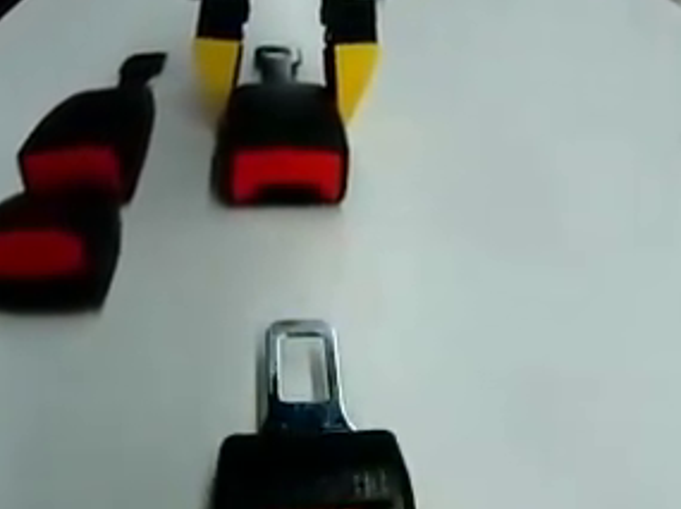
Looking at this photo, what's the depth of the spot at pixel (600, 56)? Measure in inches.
16.6 inches.
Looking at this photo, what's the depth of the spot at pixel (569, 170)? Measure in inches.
10.4 inches.
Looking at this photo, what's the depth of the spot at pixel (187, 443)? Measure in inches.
5.5 inches.
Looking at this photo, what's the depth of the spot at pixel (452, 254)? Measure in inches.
8.1 inches.
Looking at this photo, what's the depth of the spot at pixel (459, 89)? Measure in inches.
12.2 inches.
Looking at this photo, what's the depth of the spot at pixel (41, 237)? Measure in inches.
5.9 inches.
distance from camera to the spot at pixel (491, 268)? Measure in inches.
8.0 inches.
